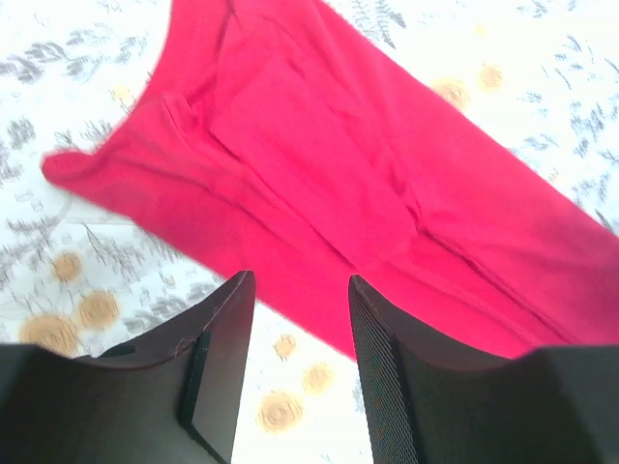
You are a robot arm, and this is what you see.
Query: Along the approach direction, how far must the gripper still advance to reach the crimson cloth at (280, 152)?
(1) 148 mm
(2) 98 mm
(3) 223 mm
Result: 1
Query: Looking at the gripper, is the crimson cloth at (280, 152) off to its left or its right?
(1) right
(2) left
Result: 2
